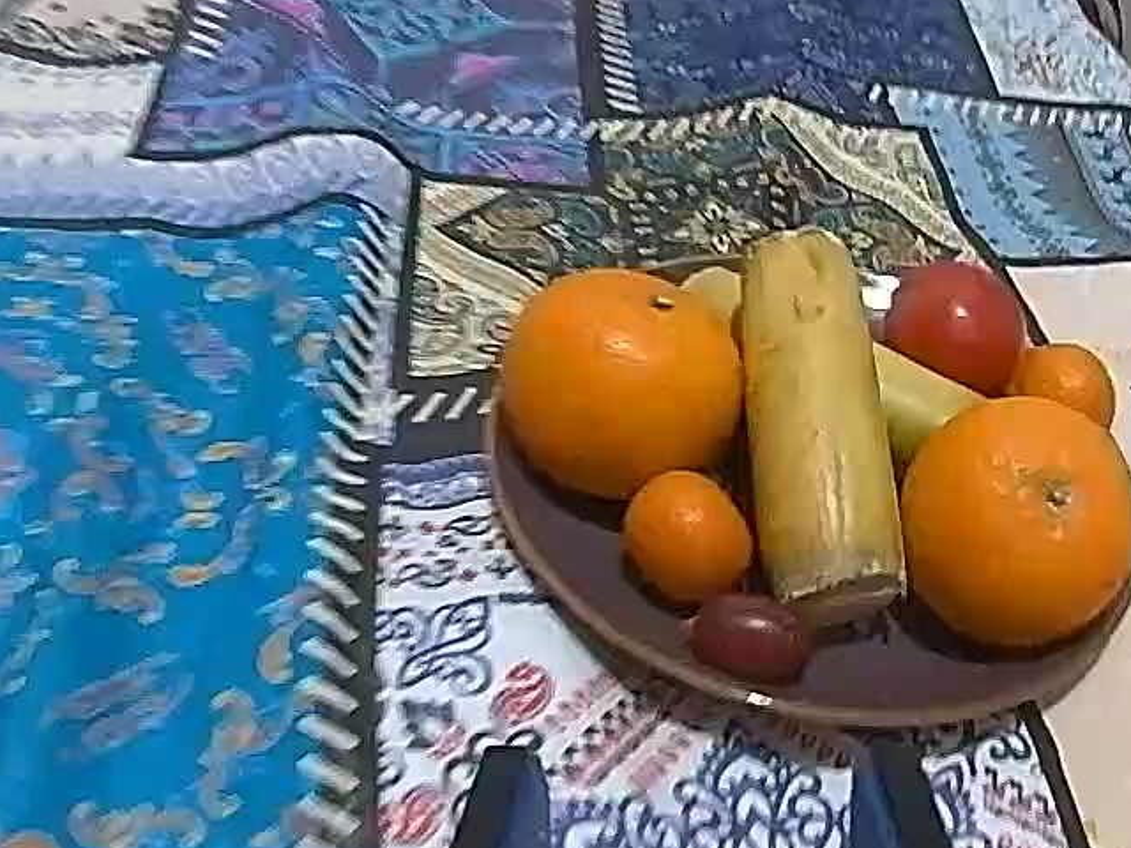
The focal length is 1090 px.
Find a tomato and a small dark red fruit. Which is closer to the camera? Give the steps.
Tomato: pixel (953, 315), depth ≈ 32.9 cm
Small dark red fruit: pixel (757, 642), depth ≈ 25.2 cm
Comparison: 25.2 < 32.9
Answer: small dark red fruit
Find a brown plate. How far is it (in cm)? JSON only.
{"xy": [903, 666], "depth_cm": 27.2}
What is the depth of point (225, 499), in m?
0.285
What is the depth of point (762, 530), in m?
0.268
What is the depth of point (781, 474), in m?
0.268
